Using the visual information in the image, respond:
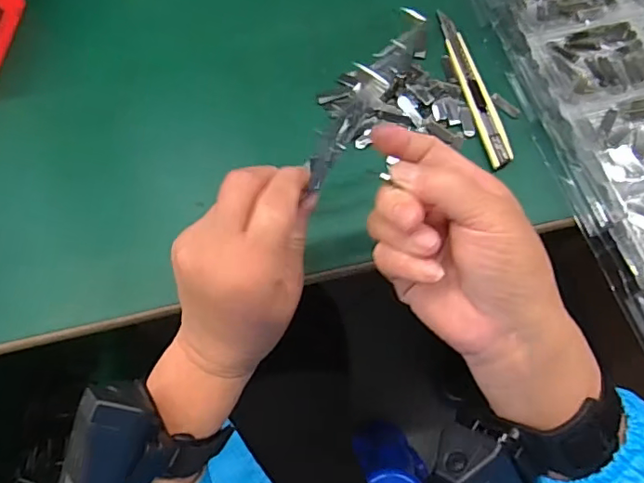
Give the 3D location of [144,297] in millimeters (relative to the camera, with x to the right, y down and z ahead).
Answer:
(-125, 40, 392)

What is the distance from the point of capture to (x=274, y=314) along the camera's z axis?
0.988 ft

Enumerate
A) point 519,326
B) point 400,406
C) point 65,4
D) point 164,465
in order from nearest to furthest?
point 519,326, point 164,465, point 65,4, point 400,406

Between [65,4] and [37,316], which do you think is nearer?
[37,316]

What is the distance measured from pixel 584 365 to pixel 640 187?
167 mm

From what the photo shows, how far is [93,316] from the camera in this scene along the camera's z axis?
1.271ft

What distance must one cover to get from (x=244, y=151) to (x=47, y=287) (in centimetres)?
17.2

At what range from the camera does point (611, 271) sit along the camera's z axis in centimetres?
37.5

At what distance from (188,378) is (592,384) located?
8.69 inches

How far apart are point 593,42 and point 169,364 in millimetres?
398

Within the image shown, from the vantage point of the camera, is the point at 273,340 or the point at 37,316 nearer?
the point at 273,340

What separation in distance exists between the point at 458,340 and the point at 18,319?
30.1cm

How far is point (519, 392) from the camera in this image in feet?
0.913

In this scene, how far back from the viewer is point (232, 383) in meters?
0.327

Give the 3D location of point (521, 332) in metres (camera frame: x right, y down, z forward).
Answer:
(0.098, 0.044, 0.266)

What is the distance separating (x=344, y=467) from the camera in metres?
0.627

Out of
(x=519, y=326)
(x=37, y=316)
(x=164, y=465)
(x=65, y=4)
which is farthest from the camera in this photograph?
(x=65, y=4)

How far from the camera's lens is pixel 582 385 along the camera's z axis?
27.8 cm

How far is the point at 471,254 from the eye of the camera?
264 millimetres

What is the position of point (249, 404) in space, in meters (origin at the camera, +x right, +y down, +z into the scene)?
(-0.092, 0.207, 0.704)

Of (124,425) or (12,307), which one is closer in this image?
(124,425)

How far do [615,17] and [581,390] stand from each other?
321 millimetres

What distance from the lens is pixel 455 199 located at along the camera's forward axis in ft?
0.860
